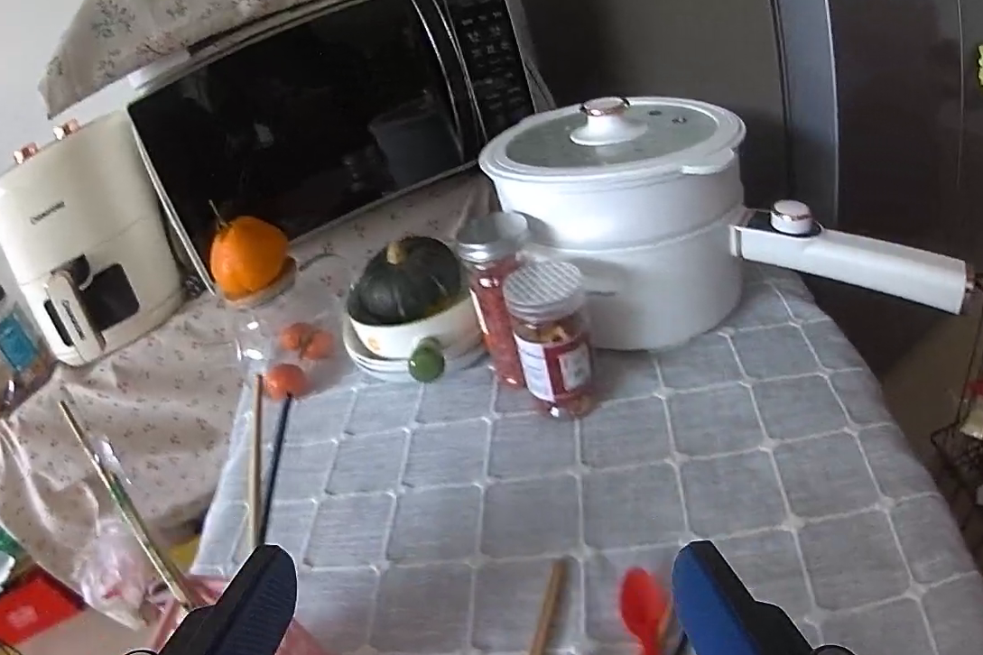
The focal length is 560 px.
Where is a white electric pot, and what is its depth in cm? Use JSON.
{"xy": [630, 191], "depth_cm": 36.3}
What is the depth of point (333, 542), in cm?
40.8
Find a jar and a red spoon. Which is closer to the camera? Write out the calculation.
Jar: at (545, 298), depth ≈ 37.4 cm
Red spoon: at (641, 595), depth ≈ 31.1 cm
Compare the depths: 31.1 < 37.4
Closer to the camera: red spoon
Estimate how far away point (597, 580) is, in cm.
33.3
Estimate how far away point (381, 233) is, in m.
0.662
